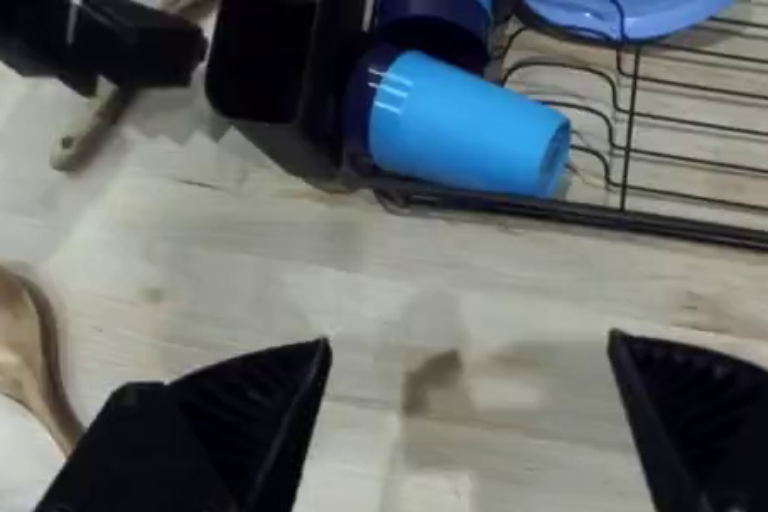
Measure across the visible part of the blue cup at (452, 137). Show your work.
Physical size ≈ 6.4 cm
Edge pixels: (437, 184), (473, 76)
Apparent size = √((473 - 437)² + (184 - 76)²) = 114 px
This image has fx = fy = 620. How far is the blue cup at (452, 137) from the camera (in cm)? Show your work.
Distance from the camera = focal length · physical size / apparent size = 620 · 6.4 / 114 = 34.8 cm
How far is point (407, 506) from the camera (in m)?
0.415
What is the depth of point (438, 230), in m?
0.442
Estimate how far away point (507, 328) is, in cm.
43.1
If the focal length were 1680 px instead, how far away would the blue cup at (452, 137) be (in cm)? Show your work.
Distance from the camera = focal length · physical size / apparent size = 1680 · 6.4 / 114 = 94.3 cm
